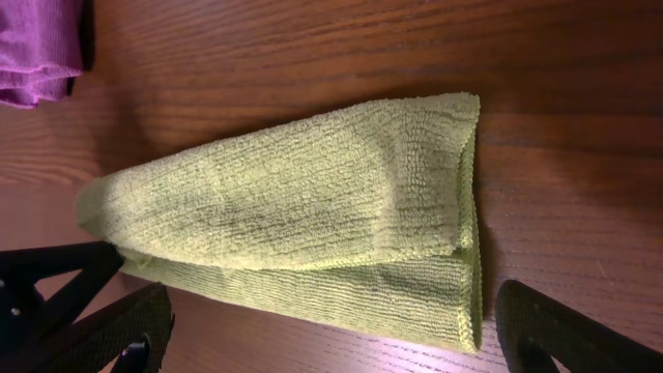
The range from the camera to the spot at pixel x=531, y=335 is 7.9 centimeters.
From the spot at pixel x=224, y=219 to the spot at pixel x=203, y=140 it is 7.9 centimeters.
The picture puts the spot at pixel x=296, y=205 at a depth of 16.9 centimeters.
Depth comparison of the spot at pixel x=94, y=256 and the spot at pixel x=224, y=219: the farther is the spot at pixel x=94, y=256.
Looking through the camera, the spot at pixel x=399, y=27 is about 16.4 centimeters away.
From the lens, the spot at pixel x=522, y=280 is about 14.3 centimeters away.
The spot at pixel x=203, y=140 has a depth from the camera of 24.3 centimeters.
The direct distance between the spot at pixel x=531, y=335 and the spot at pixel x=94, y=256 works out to 26.8 centimeters.
